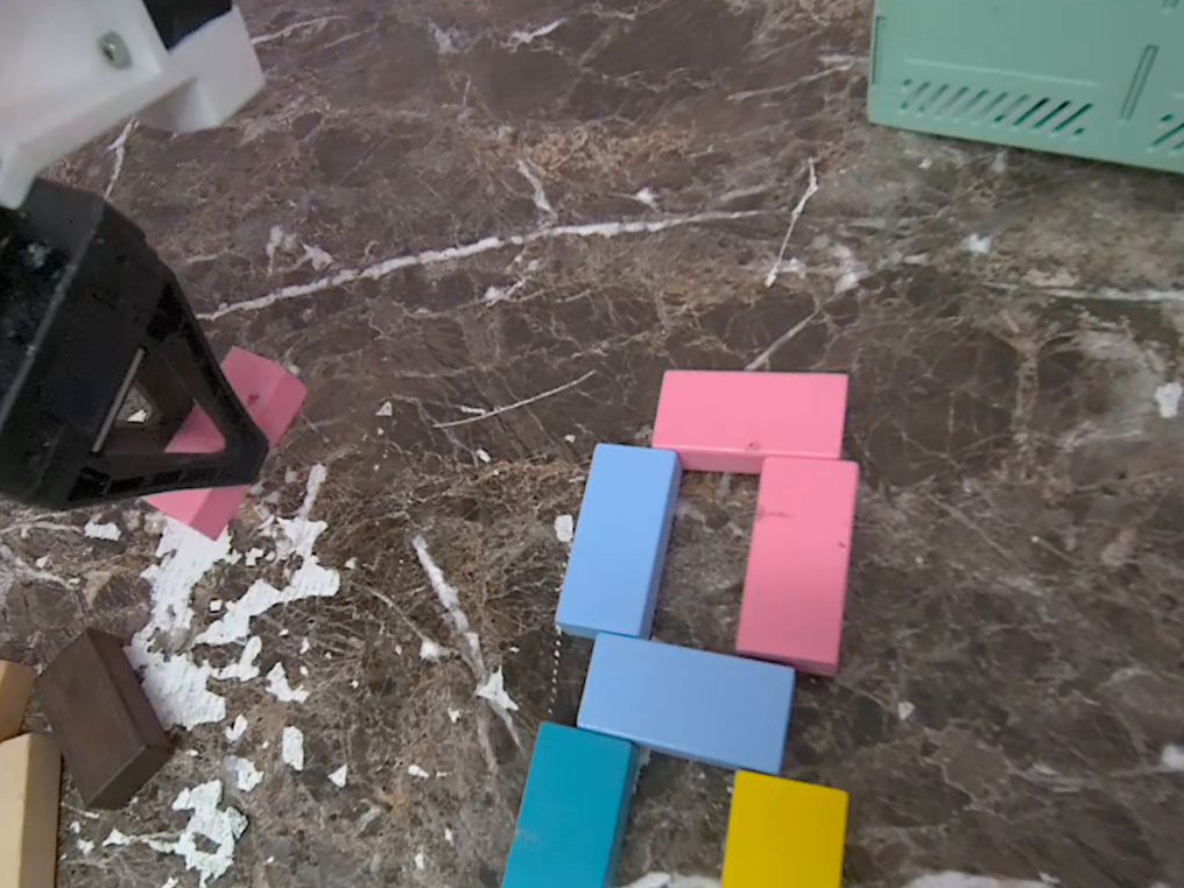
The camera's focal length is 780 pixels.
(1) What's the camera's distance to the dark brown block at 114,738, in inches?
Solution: I'd say 11.2 inches.
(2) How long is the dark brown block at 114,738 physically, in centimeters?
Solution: I'd guess 6.2 centimeters.
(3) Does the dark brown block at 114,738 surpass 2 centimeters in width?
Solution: yes
